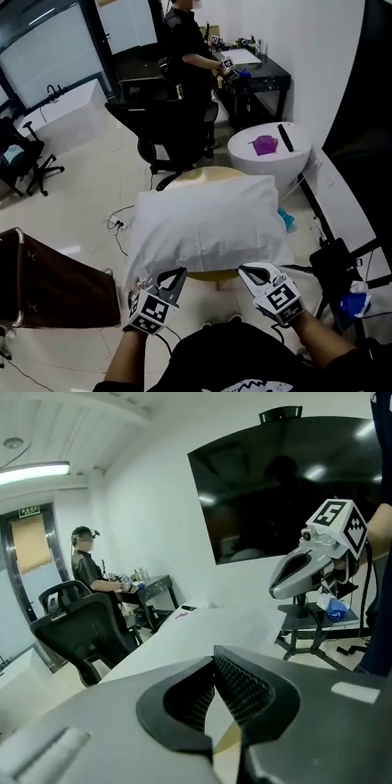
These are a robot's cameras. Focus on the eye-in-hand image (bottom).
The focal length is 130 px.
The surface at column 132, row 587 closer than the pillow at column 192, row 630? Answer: no
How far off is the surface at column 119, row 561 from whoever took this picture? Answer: around 2.20 m
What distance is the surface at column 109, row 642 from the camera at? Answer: around 0.76 m
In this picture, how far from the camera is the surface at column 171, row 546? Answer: around 1.49 m
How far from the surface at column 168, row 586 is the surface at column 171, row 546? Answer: around 0.49 m
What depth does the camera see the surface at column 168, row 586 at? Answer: around 1.66 m
